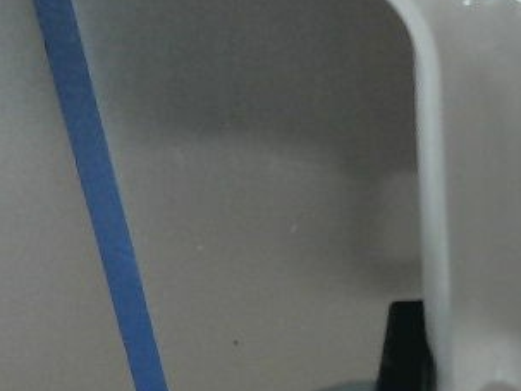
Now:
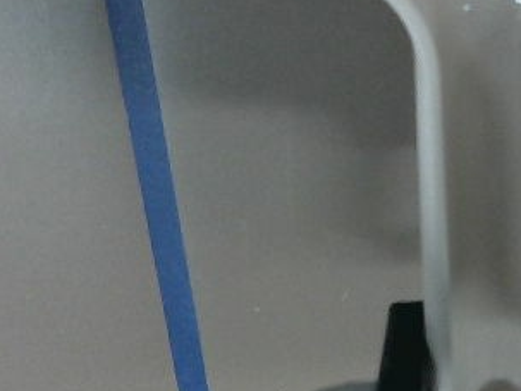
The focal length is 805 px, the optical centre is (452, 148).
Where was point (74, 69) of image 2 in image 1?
out of view
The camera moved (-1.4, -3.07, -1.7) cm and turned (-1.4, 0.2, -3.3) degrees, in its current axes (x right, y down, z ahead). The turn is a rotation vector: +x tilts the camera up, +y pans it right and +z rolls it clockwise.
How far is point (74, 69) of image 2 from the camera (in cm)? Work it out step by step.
Same point in image 1: out of view, so can't triangulate
Depth ≈ 21.9 cm
